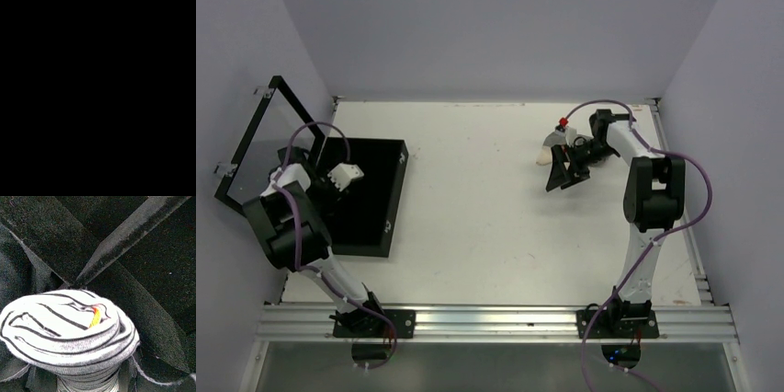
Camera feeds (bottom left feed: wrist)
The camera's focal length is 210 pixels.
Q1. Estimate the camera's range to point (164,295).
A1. 139 mm.

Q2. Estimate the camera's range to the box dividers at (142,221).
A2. 71 mm.

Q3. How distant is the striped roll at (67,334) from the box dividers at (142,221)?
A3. 45 mm.

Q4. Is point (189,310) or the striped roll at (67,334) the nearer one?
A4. The striped roll at (67,334).

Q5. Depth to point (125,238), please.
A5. 75 mm.

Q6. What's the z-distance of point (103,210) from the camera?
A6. 120 mm.

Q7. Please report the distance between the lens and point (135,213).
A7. 103 mm.

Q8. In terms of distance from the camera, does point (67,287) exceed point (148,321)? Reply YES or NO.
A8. NO.

